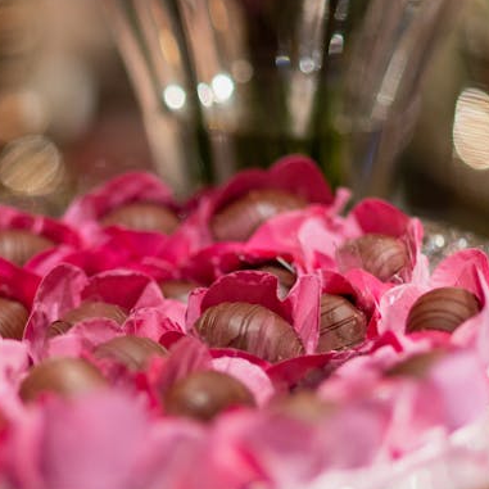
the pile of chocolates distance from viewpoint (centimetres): 73
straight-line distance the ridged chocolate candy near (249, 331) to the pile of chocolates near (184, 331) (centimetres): 3
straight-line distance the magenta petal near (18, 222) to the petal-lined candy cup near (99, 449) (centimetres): 23
